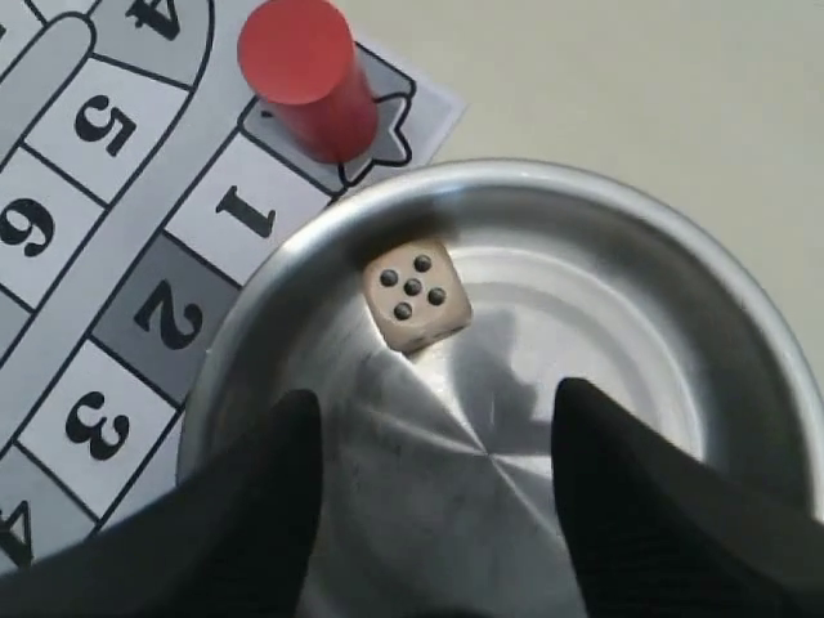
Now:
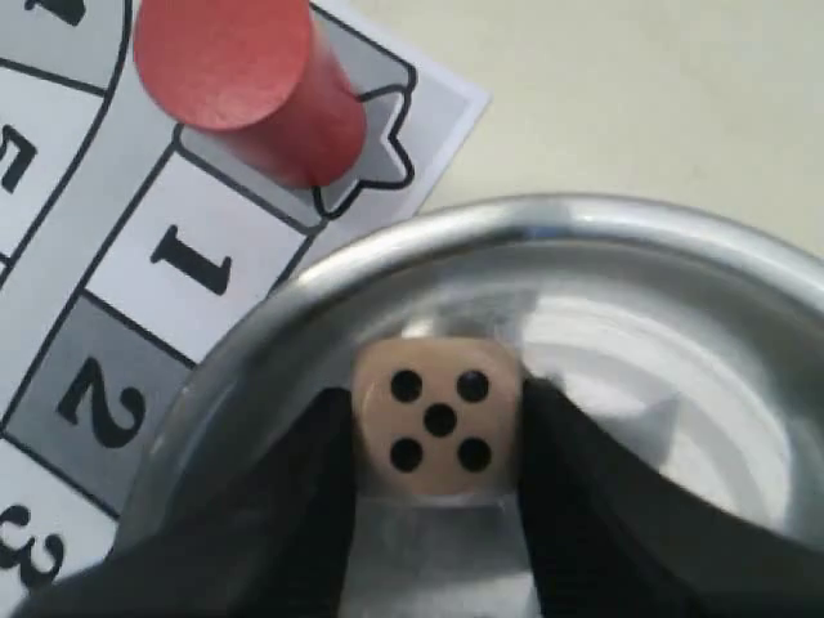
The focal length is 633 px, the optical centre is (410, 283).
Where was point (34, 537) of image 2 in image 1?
[105, 417]
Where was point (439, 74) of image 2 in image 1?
[432, 87]
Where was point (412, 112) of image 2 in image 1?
[412, 112]
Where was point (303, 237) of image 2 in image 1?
[328, 198]
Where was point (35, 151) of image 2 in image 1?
[135, 127]
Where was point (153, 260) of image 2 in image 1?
[217, 211]
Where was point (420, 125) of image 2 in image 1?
[417, 122]
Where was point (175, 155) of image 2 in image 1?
[239, 134]
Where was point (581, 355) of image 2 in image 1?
[526, 292]
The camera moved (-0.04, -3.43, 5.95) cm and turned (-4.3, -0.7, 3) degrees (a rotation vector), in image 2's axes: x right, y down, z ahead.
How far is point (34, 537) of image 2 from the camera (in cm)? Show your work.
Same point in image 1: (105, 417)
Lens distortion: small
With the camera's turn undone = (105, 417) rotated by (4.3, 0.7, -3) degrees = (125, 383)
Disparity in y = 383 - 537 = -154 px
Pixels from centre = 383 - 283 = 100 px
Depth = (focal length × move down - pixels from centre × move ahead) / disparity = (633 × (-3.43) - 100 × 5.95) / (-154) = (-2171.19 - 595) / (-154) = -2766.19 / (-154) = 18.0 cm
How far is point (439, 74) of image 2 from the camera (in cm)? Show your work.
Same point in image 1: (432, 87)
Lens distortion: small
With the camera's turn undone = (432, 87) rotated by (4.3, 0.7, -3) degrees = (429, 32)
Disparity in y = 32 - 74 = -42 px
Pixels from centre = 32 - 283 = -251 px
Depth = (focal length × move down - pixels from centre × move ahead) / disparity = (633 × (-3.43) - (-251) × 5.95) / (-42) = (-2171.19 - (-1493.45)) / (-42) = -677.74 / (-42) = 16.1 cm
